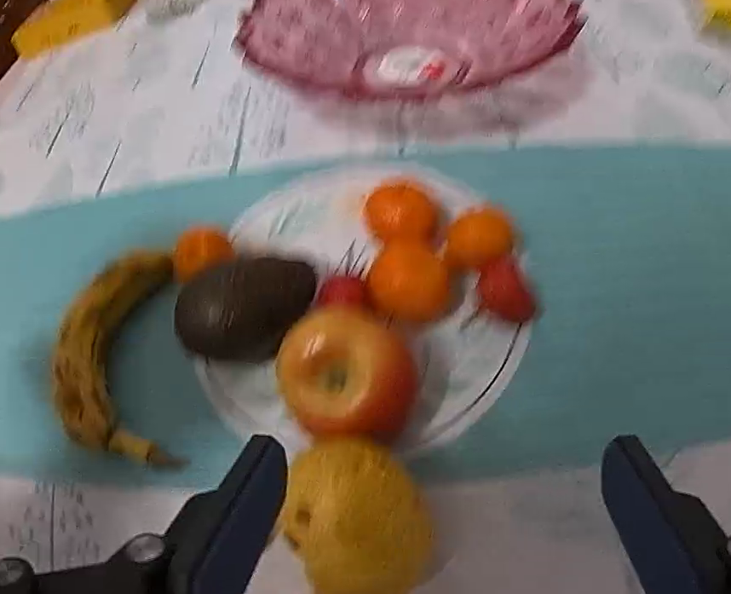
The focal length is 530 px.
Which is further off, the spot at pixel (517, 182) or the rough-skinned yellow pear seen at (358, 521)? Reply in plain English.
That would be the spot at pixel (517, 182).
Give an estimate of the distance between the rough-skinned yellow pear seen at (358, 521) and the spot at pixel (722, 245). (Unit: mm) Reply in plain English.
They're about 292 millimeters apart.
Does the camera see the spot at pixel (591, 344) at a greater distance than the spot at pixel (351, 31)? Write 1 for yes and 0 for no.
0
